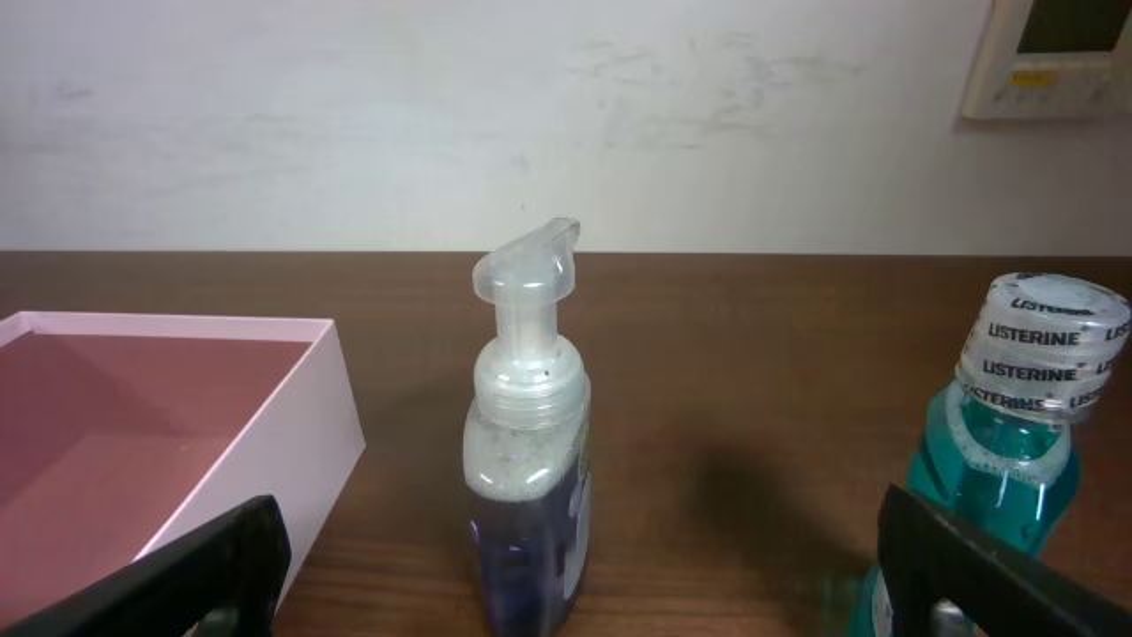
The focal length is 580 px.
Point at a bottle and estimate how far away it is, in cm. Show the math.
Position in the image: (527, 414)
Edges: (466, 427), (588, 427)
Apparent size = 588 - 466 = 122 px
True size ~ 4.5 cm
Depth = focal length * true size / apparent size = 580 * 4.5 / 122 = 21.4 cm
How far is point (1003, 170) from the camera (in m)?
0.556
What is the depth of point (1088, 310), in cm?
14.6
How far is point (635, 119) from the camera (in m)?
0.556
